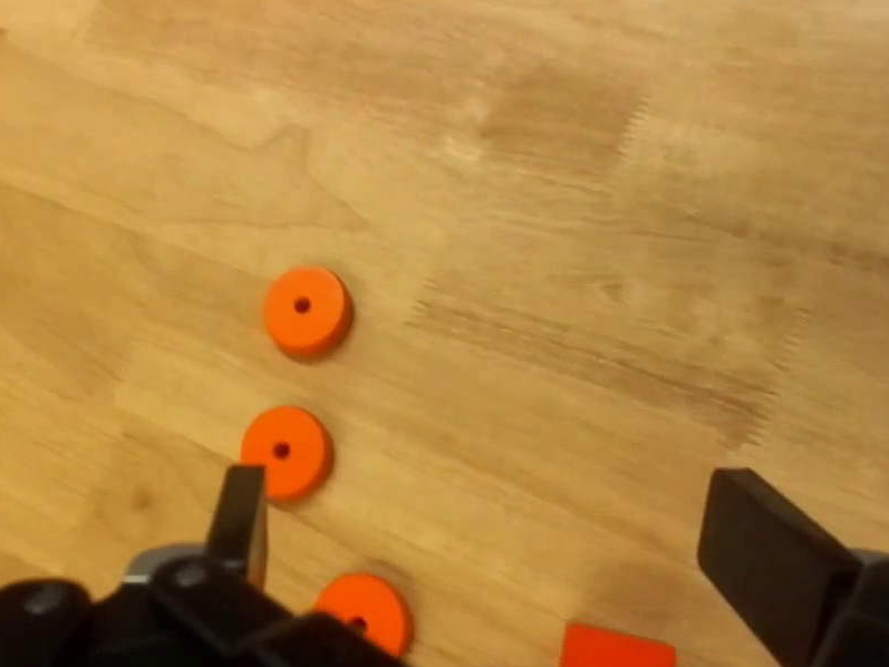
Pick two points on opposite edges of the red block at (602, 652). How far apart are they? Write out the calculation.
True span ~ 3.3 cm
Edge pixels: (563, 647), (676, 663)
Span in the image = sqrt((676 - 563)**2 + (663 - 647)**2) = 114 px
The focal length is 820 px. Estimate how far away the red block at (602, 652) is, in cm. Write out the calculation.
Distance from the camera = focal length * true span / span in the image = 820 * 3.3 / 114 = 23.7 cm
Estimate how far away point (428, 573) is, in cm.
30.9
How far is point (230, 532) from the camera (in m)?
0.13
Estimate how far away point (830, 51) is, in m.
0.31
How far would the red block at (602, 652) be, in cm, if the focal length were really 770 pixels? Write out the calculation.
Distance from the camera = focal length * true span / span in the image = 770 * 3.3 / 114 = 22.3 cm
